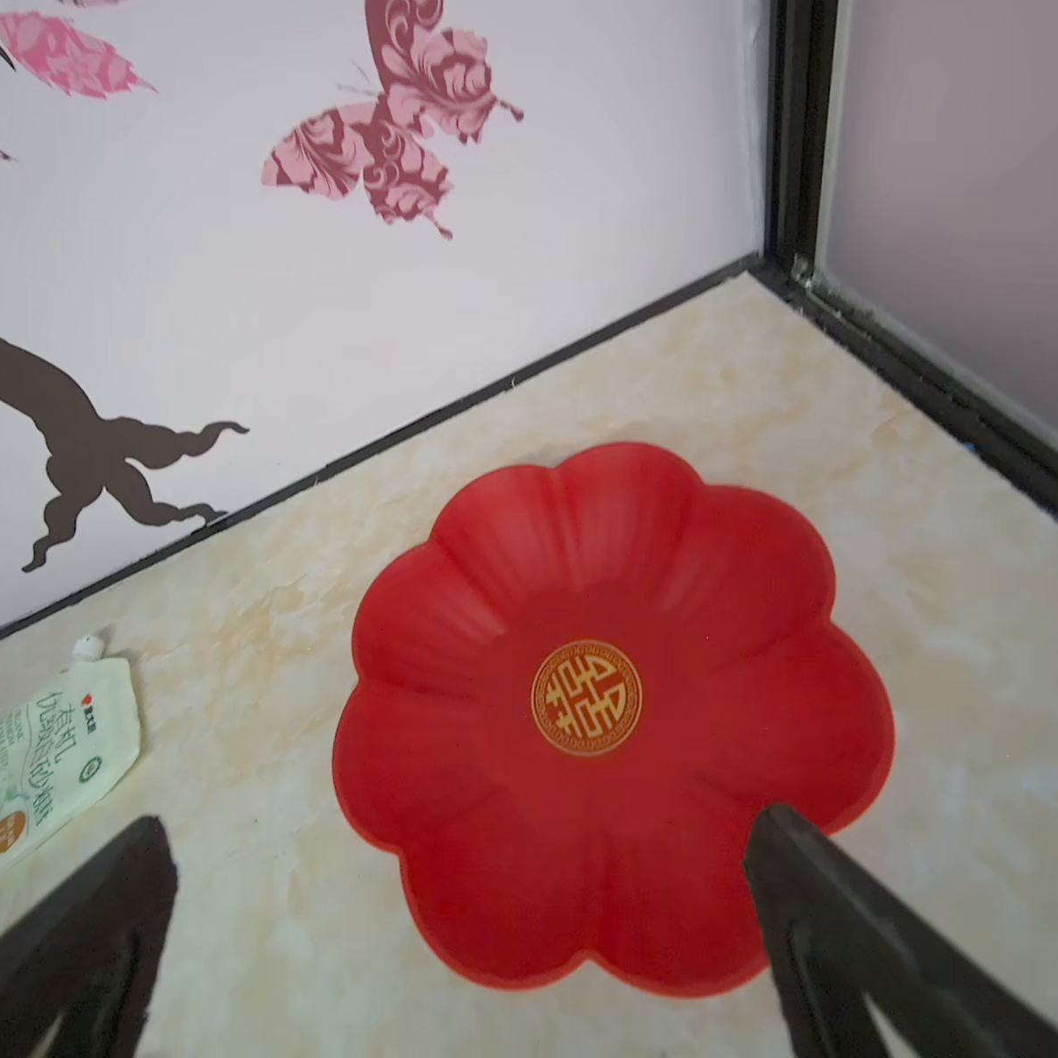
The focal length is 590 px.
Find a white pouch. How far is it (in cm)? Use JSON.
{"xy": [4, 787], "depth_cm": 43.1}
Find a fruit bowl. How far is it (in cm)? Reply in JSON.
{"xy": [553, 567], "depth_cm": 36.7}
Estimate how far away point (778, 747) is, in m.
0.267
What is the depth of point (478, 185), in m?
0.453
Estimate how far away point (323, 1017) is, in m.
0.279
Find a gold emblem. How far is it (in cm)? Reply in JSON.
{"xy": [586, 697], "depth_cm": 32.2}
